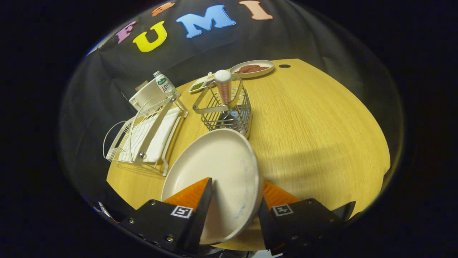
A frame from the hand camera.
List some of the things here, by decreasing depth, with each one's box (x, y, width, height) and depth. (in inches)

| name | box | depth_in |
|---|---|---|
| white plastic bottle | [154, 71, 26, 26] | 16.8 |
| white dish rack | [102, 93, 87, 84] | 9.9 |
| bottle with white cap | [215, 70, 17, 34] | 3.3 |

